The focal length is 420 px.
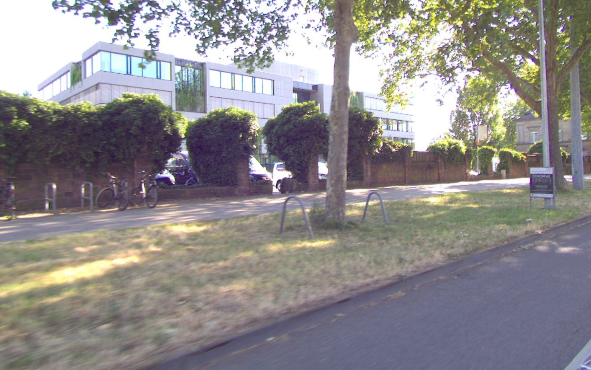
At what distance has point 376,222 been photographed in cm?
974

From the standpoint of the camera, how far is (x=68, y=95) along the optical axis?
2144 inches

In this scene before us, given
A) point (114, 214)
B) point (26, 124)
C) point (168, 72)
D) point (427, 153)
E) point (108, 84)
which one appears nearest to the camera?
point (114, 214)

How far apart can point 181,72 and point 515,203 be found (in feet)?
160

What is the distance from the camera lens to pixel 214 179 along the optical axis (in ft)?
58.0

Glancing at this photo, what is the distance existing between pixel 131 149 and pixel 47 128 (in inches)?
108

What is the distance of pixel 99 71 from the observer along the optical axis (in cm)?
4618

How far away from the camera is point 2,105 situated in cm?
1144

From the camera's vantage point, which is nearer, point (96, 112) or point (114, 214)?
point (114, 214)

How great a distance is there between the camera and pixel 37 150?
489 inches

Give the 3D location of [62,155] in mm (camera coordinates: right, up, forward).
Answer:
(-7668, 922, 13048)

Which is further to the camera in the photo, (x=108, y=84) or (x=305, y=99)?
(x=108, y=84)

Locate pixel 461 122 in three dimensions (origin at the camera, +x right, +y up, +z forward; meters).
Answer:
(27.07, 9.83, 70.12)

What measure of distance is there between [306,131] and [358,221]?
40.3 feet

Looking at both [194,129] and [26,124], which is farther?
[194,129]

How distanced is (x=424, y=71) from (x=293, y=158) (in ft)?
34.8

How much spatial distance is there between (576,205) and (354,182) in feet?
39.5

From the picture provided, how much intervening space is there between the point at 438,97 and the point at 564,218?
18.4 meters

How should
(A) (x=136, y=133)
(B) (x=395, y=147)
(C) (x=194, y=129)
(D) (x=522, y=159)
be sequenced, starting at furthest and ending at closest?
(D) (x=522, y=159), (B) (x=395, y=147), (C) (x=194, y=129), (A) (x=136, y=133)

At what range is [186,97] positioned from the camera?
54577mm

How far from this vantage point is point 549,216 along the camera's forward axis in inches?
412

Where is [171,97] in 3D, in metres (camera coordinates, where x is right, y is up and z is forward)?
(-16.30, 11.05, 52.84)

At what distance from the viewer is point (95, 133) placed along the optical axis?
13450 millimetres
